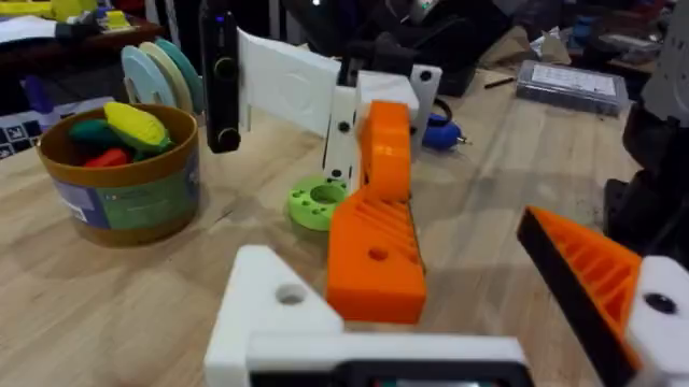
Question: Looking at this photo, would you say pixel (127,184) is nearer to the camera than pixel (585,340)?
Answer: No.

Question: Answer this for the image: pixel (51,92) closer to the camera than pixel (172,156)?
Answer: No.

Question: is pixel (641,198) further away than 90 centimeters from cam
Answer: No.

